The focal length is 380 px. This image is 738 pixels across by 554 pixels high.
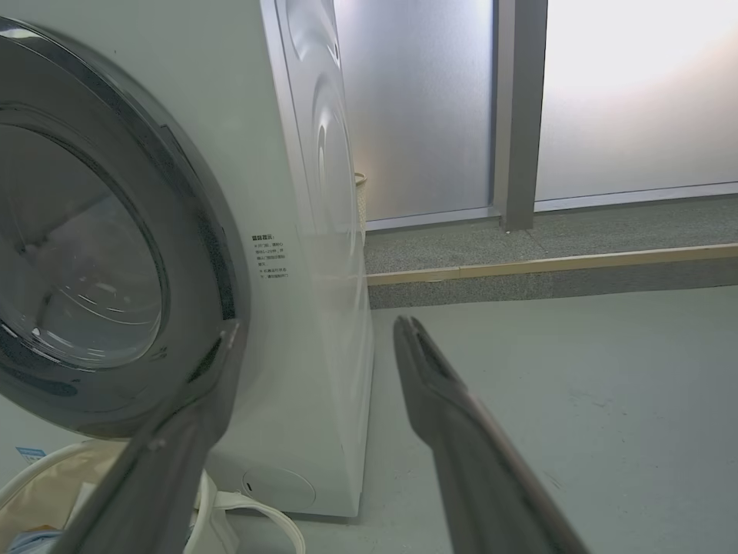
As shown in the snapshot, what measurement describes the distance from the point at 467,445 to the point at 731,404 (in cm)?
91.9

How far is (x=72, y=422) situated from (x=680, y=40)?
5.271 ft

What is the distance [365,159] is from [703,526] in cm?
112.1

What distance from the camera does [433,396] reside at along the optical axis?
8.5cm

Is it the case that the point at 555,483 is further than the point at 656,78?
No

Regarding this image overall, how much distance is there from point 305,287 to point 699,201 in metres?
1.40

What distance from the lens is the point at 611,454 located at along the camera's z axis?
658 millimetres

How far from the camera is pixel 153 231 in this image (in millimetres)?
334

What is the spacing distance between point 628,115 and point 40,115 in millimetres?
1394

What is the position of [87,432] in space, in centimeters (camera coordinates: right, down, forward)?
(-37.3, 20.8, 45.5)

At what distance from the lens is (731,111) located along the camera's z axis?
1155mm

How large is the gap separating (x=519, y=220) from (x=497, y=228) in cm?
6.9

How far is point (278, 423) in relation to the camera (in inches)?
18.25

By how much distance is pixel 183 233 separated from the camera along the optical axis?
0.32 m

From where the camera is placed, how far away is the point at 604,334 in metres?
0.94

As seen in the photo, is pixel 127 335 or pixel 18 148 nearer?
pixel 18 148

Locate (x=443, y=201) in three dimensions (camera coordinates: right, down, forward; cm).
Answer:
(24.6, -25.9, 133.3)

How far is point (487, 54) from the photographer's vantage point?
44.55 inches

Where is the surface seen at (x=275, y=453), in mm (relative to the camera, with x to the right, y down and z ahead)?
(-124, 234, 490)

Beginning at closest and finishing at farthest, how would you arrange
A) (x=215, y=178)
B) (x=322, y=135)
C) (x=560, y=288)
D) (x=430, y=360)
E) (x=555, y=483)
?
(x=430, y=360), (x=215, y=178), (x=322, y=135), (x=555, y=483), (x=560, y=288)

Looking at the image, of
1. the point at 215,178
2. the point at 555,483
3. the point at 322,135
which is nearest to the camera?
the point at 215,178

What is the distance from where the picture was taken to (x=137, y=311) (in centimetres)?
43.3

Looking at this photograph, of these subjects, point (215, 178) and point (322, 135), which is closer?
point (215, 178)
